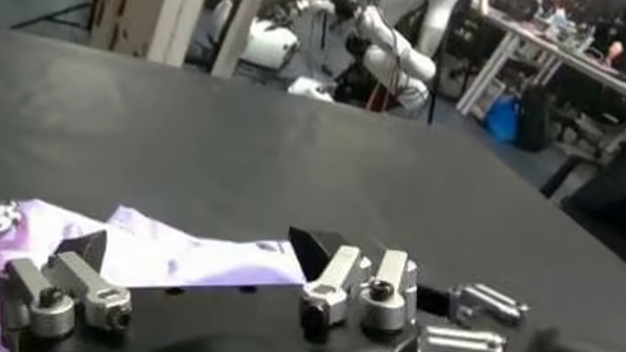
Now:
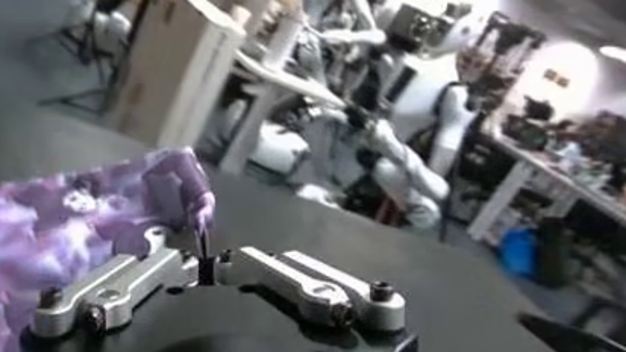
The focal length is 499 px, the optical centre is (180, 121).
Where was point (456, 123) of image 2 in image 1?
[444, 3]
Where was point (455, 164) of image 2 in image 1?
[443, 43]
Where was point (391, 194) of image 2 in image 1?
[381, 79]
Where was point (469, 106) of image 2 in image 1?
out of view
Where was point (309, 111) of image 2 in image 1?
[298, 4]
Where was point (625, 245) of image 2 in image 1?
[606, 103]
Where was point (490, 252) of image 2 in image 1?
[477, 125]
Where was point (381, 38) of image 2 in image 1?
out of view
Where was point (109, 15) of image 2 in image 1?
out of view
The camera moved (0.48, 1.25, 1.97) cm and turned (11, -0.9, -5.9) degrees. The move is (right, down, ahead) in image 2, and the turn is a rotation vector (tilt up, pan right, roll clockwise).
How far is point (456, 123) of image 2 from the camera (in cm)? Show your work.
Match in image 1: (444, 3)
Lens distortion: small
With the camera's turn undone = (444, 3) rotated by (-11, 0.9, 5.9) degrees = (454, 128)
Parallax in y = 128 − 123 = 5 px, too small to triangulate
Depth by eye ≈ 185.5 cm
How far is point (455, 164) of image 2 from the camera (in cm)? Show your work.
Match in image 1: (443, 43)
Lens distortion: small
With the camera's turn undone = (443, 43) rotated by (-11, 0.9, 5.9) degrees = (453, 167)
Parallax in y = 167 − 164 = 3 px, too small to triangulate
Depth by eye ≈ 197.9 cm
